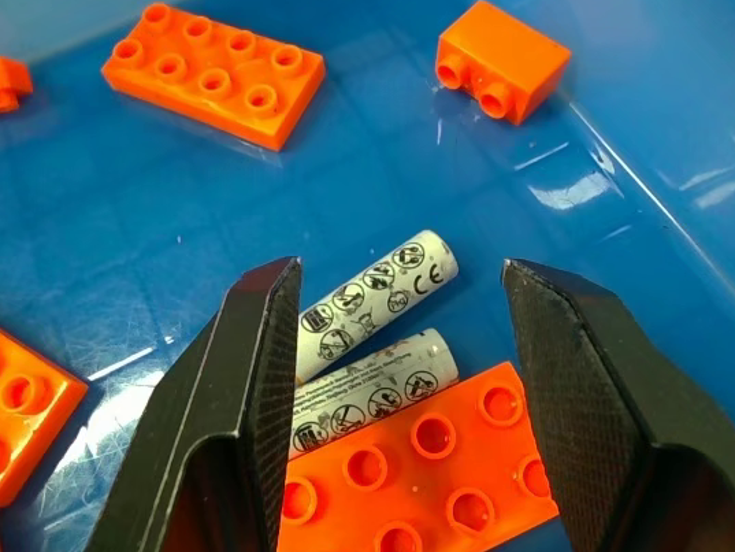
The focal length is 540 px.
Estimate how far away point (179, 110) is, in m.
0.17
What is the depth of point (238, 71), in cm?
16.8
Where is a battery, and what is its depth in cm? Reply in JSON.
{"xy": [363, 392], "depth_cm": 12.2}
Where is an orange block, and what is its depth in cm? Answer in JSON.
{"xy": [236, 80], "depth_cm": 16.6}
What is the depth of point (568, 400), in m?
0.07
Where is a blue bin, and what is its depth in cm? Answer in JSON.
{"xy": [104, 221], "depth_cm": 16.1}
